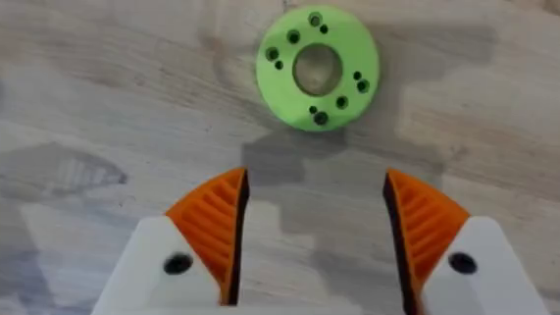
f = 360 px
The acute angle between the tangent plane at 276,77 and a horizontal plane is 3°.
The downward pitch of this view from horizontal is 77°.
